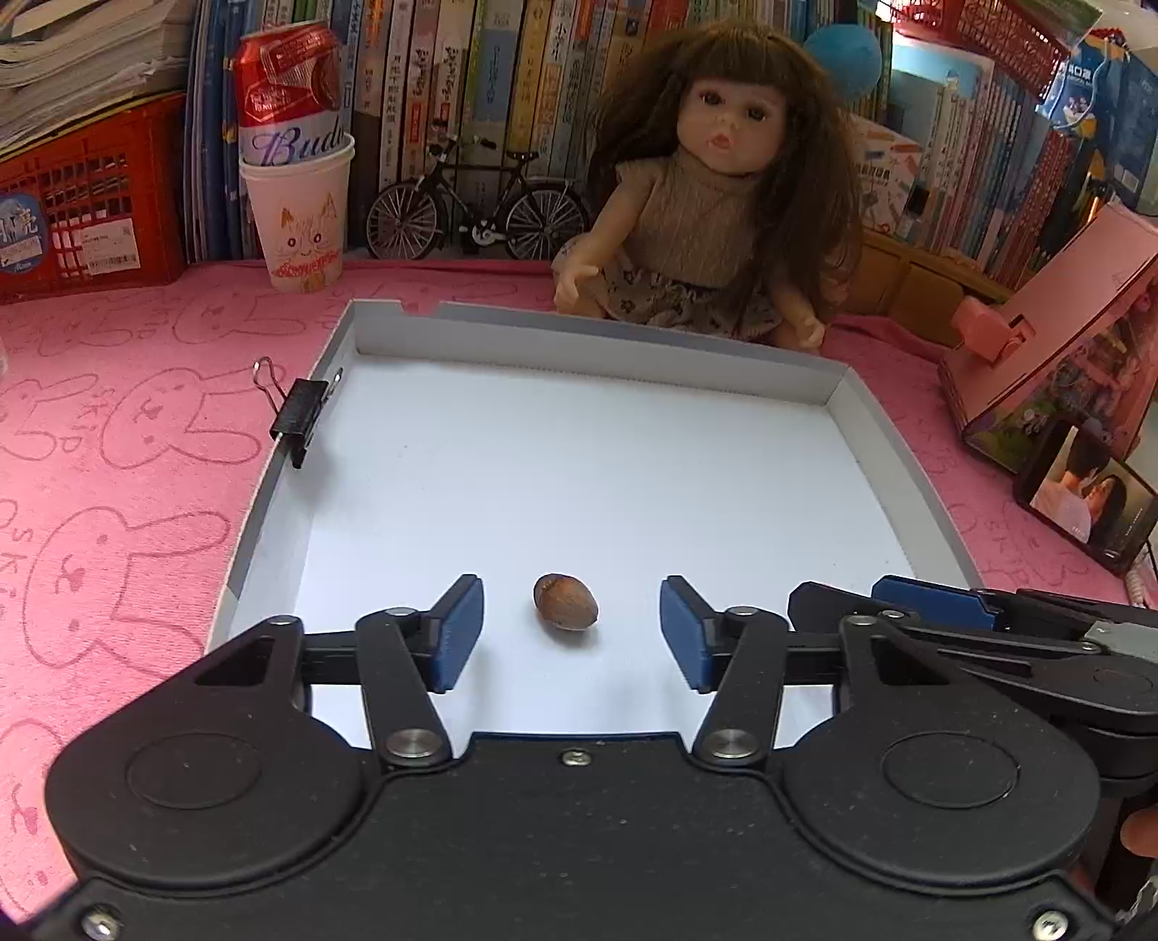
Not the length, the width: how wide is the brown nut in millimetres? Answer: 23 millimetres
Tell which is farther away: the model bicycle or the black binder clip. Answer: the model bicycle
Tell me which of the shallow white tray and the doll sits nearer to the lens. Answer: the shallow white tray
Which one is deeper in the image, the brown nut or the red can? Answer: the red can
